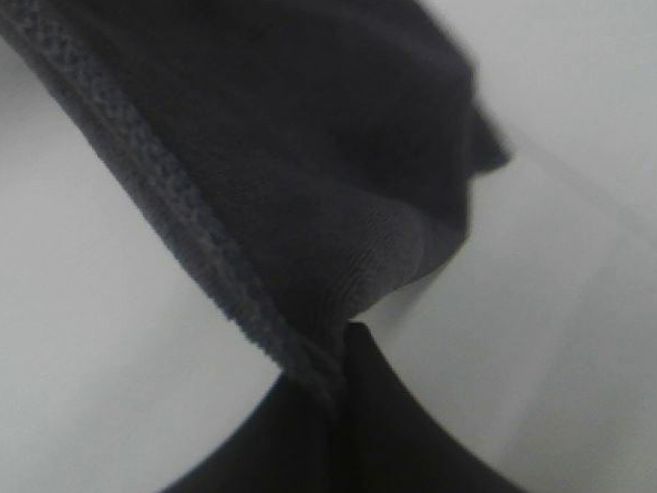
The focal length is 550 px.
Depth reading at pixel (50, 476)? Roughly is fine. It's roughly 9 in from the lens.
how far away is pixel (129, 482) from pixel (566, 447)
Roughly is fine. 7 in
depth from camera for pixel (530, 188)
Roughly is fine. 11 in.
how much deeper in the frame is pixel (530, 136) than pixel (187, 369)
Roughly is fine. Around 2 in deeper.
From this vantage point, how far off is pixel (566, 447)? Roughly is fine. 10 in from the camera.
Pixel (504, 176) or pixel (129, 482): which one is farther away from the camera? That's pixel (504, 176).
What's the straight distance from pixel (187, 369) over to pixel (530, 188)? Roughly is fine. It's about 7 in.
